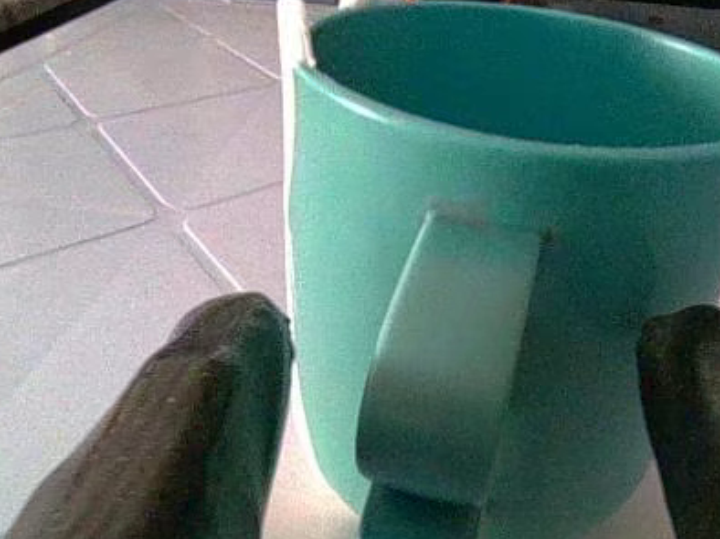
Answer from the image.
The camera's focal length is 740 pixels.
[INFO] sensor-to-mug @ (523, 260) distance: 87 mm
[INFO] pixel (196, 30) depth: 499 mm
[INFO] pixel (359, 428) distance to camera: 78 mm
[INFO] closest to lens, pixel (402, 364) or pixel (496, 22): pixel (402, 364)
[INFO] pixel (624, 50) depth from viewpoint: 157 mm
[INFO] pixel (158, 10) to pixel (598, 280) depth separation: 445 mm
